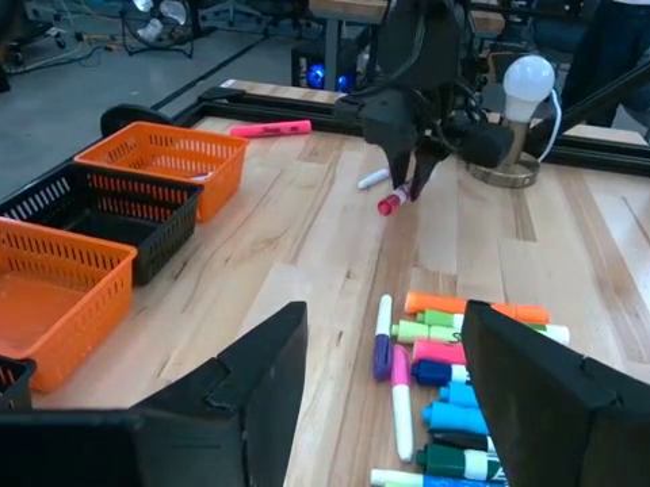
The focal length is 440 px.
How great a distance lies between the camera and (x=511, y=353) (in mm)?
80

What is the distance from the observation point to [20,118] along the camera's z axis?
286.6 centimetres

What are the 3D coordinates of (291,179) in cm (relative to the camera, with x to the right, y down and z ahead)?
(-4.2, -8.2, 56.5)

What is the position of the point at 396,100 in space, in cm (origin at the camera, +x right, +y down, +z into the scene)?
(6.0, -11.9, 36.3)

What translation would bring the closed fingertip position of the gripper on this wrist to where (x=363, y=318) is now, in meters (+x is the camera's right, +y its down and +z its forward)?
(0.017, 0.044, 0.264)

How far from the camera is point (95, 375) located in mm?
322

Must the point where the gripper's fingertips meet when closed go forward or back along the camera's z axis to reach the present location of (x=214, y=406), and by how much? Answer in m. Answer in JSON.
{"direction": "back", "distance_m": 0.049}

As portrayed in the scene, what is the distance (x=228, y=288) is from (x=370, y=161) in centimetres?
30.4

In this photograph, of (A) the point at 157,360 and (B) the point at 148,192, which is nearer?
(A) the point at 157,360

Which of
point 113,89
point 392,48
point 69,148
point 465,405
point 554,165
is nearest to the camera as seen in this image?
point 465,405

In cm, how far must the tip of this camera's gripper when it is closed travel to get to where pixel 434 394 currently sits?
23.4

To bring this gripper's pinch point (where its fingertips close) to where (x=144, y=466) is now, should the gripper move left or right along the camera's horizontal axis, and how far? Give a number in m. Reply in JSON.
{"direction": "left", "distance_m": 0.031}

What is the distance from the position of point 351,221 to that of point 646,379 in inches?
12.07

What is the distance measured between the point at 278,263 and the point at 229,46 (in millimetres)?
4404

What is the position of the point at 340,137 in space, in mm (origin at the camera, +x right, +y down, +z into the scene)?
(25, -163, 674)

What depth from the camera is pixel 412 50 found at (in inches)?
12.86

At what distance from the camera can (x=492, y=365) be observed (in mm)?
88

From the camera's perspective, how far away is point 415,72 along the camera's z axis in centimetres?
33.5

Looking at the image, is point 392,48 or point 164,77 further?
point 164,77

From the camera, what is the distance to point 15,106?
9.861 ft

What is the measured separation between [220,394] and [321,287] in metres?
0.342

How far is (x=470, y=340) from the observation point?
0.100m

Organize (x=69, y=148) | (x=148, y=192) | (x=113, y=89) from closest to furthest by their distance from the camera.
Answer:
(x=148, y=192)
(x=69, y=148)
(x=113, y=89)

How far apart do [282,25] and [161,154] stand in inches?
189.41

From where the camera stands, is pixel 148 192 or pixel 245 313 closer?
pixel 245 313

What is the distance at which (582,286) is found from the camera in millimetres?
414

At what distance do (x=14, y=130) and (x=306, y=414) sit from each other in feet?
10.304
